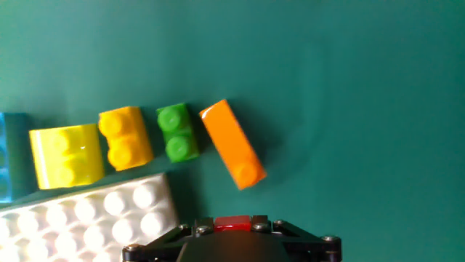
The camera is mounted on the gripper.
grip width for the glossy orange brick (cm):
3
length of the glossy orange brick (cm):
10
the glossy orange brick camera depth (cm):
35
